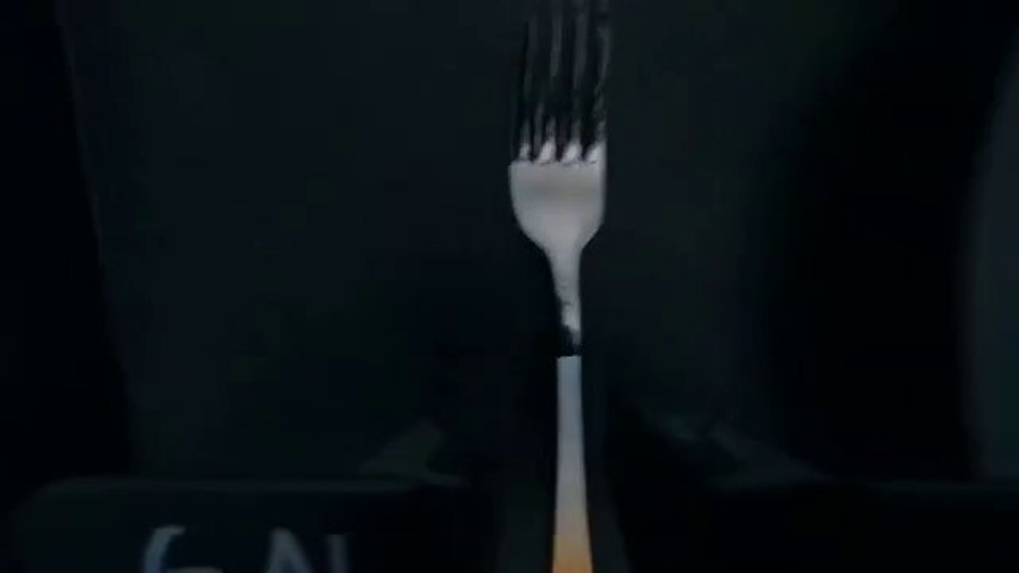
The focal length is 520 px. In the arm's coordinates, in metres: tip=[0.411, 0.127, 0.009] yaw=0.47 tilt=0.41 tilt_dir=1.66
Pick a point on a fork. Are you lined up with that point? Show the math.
Fork: at (558, 148)
Spot straight below the gripper: (561, 381)
Error right in the picture ~ 0.000 m
Error up in the picture ~ 0.051 m
Picture right, in the arm's axes = (cos(yaw), sin(yaw)) = (cos(0.47), sin(0.47)) = (0.892, 0.453)
Picture up, in the arm's axes = (-sin(yaw), cos(yaw)) = (-0.453, 0.892)
Move = error right * picture right + error up * picture up = 0.000 * (0.892, 0.453) + 0.051 * (-0.453, 0.892) = (-0.023, 0.045) m
New position = tip + move = (0.411, 0.127) + (-0.023, 0.045) = (0.388, 0.172) m
Length of the move = sqrt((-0.023)**2 + 0.045**2) = 0.051 m
Lined up (within 0.02 m)? 0.051 >= 0.02, so no
